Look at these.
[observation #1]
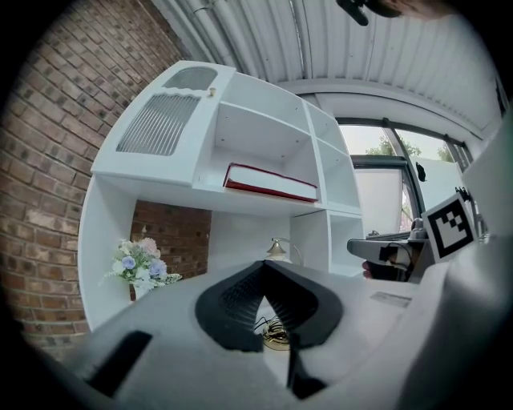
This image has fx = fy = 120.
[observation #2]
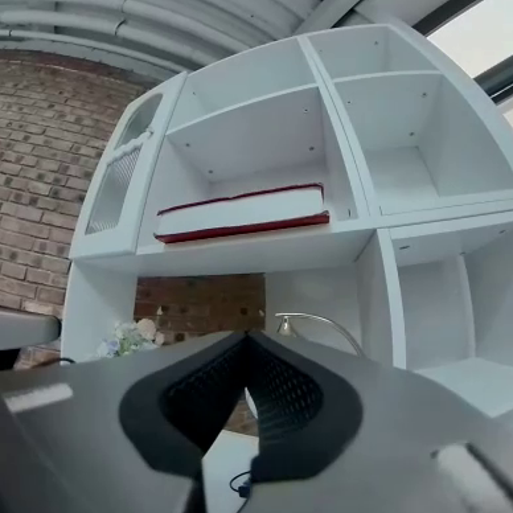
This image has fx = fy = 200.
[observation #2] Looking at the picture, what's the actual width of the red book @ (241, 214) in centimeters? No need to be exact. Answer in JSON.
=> {"value_cm": 6}
